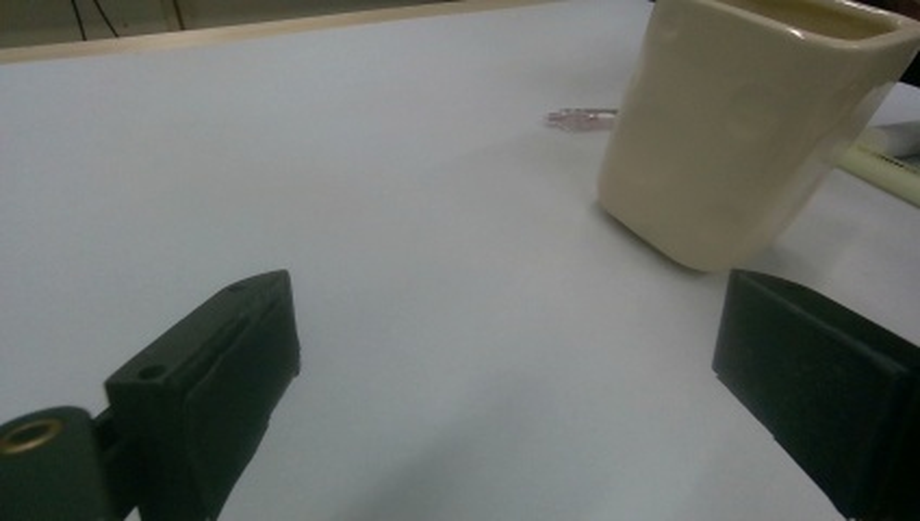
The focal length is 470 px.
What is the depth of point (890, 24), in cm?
18.7
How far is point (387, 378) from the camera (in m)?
0.168
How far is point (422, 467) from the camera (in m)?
0.147
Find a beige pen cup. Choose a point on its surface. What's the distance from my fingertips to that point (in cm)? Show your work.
Where the fingertips would meet: pixel (500, 292), depth ~ 11.4 cm
Beige pen cup: pixel (764, 77), depth ~ 16.3 cm
Ahead = object depth - fingertip depth = 16.3 - 11.4 = 4.9 cm
Right of the fingertips ~ 9.7 cm
Down from the fingertips ~ -7.2 cm
Total distance = sqrt(ahead**2 + right**2 + down**2) = sqrt(4.9**2 + 9.7**2 + (-7.2)**2) = 13.0 cm
